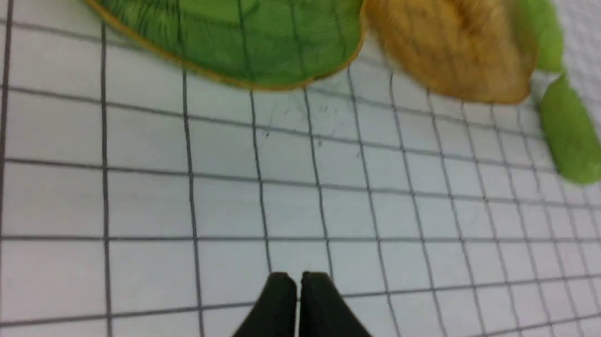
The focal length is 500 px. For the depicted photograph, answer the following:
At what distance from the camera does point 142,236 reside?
264 mm

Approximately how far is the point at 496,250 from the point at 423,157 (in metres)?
0.112

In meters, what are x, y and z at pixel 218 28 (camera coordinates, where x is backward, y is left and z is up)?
(-0.344, 0.056, 0.096)

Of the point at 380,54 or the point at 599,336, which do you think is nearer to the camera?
the point at 380,54

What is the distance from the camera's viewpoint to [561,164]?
0.571 meters

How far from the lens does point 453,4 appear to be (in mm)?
532

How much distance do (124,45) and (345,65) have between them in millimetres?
156

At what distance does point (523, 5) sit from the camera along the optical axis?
553 millimetres

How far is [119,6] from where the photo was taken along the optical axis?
0.301m

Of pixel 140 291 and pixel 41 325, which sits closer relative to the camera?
pixel 41 325

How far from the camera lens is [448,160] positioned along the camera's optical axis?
0.462 m

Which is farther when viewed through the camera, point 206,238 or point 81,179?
point 206,238

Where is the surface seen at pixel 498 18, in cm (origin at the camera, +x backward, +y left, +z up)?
(-52.6, -20.4, 15.5)

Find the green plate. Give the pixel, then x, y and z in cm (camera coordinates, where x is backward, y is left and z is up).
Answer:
(243,32), at (-35.6, 4.0, 9.7)

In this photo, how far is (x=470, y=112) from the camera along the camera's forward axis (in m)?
0.515

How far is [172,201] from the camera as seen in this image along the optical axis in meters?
0.281

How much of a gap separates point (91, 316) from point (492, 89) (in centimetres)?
41.5

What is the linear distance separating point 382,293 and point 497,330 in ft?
0.429
